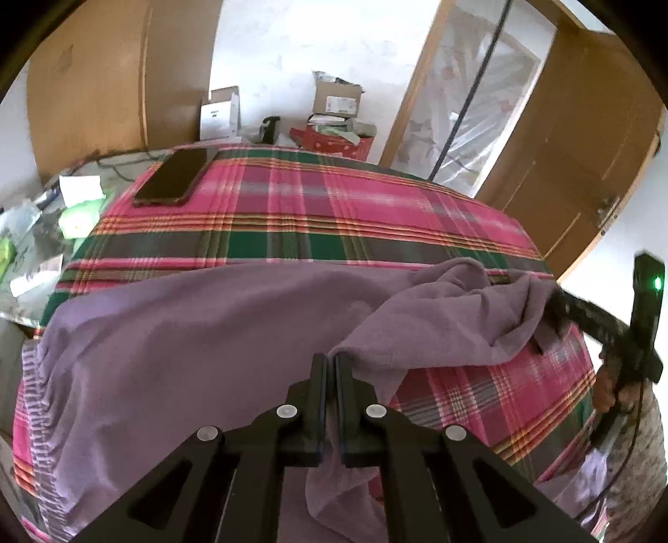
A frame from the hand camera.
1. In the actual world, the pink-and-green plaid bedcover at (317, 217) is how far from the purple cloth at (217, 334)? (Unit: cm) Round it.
17
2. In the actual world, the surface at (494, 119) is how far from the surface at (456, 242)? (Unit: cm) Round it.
162
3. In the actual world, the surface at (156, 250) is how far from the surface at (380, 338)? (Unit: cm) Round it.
21
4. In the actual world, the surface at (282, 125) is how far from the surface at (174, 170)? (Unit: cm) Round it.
104
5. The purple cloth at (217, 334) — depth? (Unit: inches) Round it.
6
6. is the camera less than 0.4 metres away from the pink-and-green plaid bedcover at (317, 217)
yes
